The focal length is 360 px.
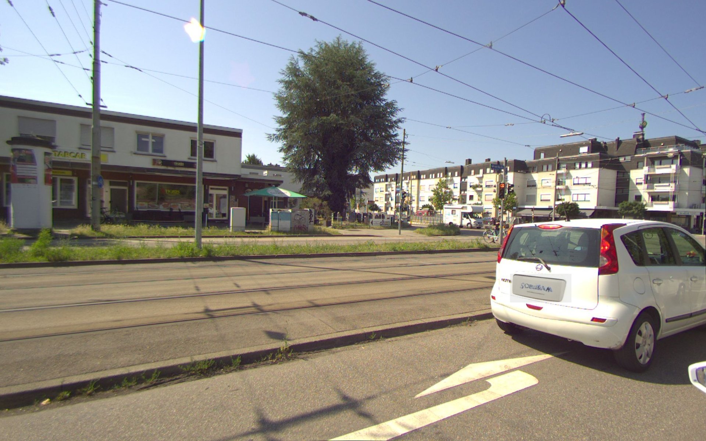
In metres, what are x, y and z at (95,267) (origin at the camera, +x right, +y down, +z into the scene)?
(-5.91, 0.97, 8.24)

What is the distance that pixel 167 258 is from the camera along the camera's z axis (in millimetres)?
9385

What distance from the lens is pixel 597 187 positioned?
6263 centimetres

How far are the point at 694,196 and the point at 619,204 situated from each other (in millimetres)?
12483

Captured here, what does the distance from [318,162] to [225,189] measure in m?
11.3

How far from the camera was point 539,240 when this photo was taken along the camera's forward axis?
4.26 meters

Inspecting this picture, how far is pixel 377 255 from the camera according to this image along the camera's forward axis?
12266 mm

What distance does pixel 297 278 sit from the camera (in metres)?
7.70

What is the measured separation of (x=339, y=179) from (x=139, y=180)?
18.3 m

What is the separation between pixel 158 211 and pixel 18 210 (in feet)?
34.7

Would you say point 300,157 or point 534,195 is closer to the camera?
point 300,157

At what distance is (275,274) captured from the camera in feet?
26.2

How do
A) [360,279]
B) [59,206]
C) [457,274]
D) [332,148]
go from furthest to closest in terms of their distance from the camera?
[332,148] → [59,206] → [457,274] → [360,279]

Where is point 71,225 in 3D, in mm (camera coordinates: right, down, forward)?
(-15288, 93, 19474)

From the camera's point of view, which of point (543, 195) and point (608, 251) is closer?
point (608, 251)

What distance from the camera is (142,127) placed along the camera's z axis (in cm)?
2390

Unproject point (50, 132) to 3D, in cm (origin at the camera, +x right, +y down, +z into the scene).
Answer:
(-1819, -520, 2160)

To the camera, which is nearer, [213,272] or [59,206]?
[213,272]

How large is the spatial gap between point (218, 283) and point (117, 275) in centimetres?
236

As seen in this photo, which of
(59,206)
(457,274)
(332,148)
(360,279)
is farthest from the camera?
(332,148)

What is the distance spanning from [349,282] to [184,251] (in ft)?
16.5

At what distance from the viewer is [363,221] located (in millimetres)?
32114

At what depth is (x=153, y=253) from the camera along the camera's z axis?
9409 millimetres
